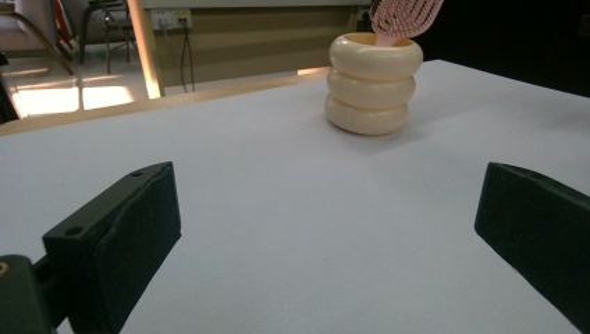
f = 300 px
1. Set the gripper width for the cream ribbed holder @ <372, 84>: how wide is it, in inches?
About 3.9 in.
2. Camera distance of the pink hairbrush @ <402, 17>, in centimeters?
33.0 cm from the camera.
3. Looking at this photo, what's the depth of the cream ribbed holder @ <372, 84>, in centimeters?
32.2 cm or so.
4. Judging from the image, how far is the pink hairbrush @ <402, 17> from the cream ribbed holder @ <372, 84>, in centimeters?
About 8.4 cm apart.
